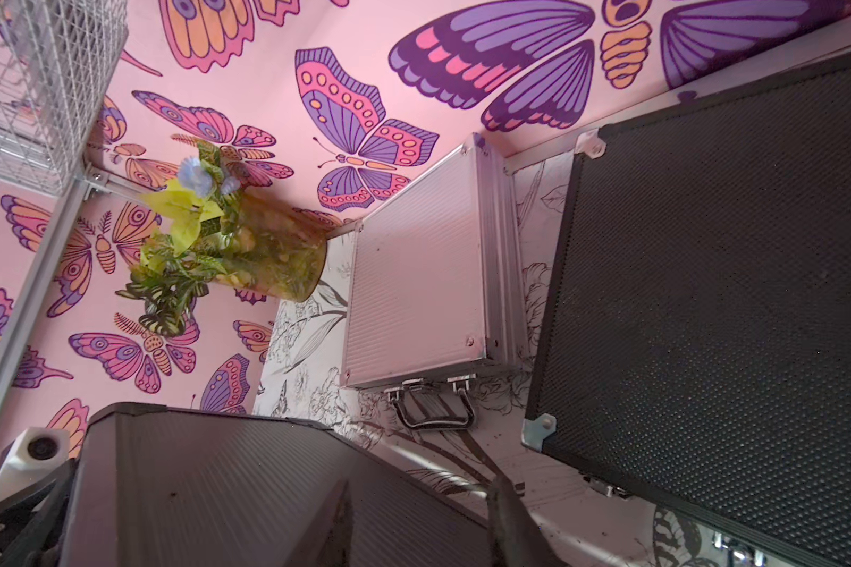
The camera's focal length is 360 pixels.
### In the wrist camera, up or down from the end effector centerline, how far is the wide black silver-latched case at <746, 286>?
18 mm up

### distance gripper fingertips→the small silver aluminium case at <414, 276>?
roughly 266 mm

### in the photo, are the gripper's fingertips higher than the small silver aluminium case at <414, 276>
no

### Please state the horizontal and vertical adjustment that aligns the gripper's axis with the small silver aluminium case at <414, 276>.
7 mm left, 54 mm down

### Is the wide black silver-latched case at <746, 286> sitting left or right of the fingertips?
right

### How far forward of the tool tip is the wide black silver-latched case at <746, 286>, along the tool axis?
roughly 87 mm

